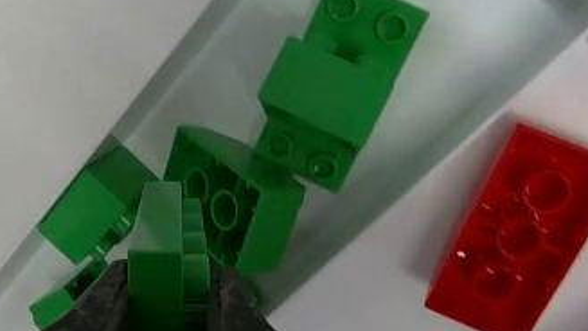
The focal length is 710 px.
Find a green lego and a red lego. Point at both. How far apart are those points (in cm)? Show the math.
Green lego: at (252, 198), depth ≈ 22.6 cm
Red lego: at (543, 198), depth ≈ 20.3 cm
Gap in the image plane ≈ 8.3 cm
Depth gap = 22.6 - 20.3 = 2.3 cm
Straight-line distance = √(gap in the image plane² + depth gap²) = √(8.3² + 2.3²) = 8.6 cm
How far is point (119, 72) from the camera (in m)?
0.255
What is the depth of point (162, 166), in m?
0.260
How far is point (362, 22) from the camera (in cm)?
21.2
